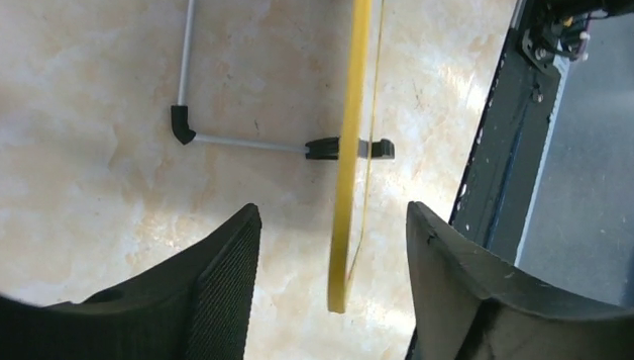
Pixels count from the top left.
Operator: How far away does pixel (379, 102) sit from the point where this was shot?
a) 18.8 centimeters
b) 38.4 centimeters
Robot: b) 38.4 centimeters
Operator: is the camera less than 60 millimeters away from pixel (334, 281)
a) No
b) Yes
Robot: a) No
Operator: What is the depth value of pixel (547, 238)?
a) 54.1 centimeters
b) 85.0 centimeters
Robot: a) 54.1 centimeters
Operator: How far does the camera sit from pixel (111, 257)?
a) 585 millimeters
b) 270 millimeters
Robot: b) 270 millimeters
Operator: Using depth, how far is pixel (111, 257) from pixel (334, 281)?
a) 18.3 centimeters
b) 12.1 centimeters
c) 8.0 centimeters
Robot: a) 18.3 centimeters
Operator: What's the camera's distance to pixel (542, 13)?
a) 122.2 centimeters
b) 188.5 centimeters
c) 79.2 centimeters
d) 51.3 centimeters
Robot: d) 51.3 centimeters
